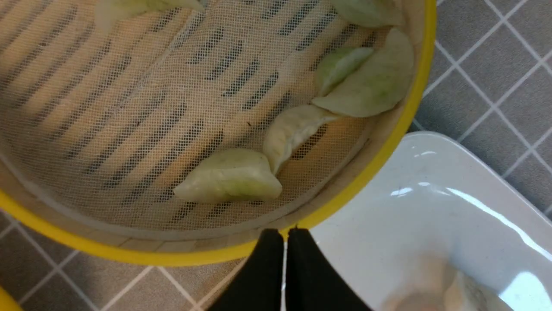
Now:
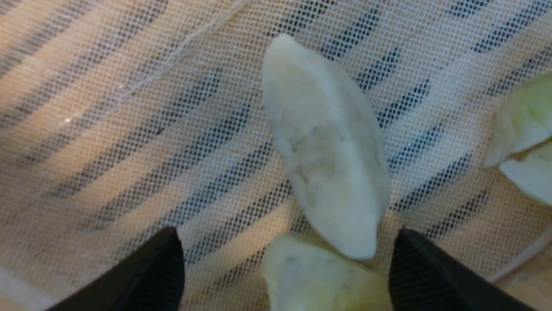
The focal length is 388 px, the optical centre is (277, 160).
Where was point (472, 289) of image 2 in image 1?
on the gripper
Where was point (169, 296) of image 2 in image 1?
on the gripper
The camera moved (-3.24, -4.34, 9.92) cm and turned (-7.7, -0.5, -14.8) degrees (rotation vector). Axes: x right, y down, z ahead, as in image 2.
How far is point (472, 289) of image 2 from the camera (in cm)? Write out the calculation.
Same point in image 1: it moves with the camera, so can't triangulate
Estimated depth ≈ 8.1 cm
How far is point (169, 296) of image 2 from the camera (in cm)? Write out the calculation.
Same point in image 1: it moves with the camera, so can't triangulate
Estimated depth ≈ 10.6 cm
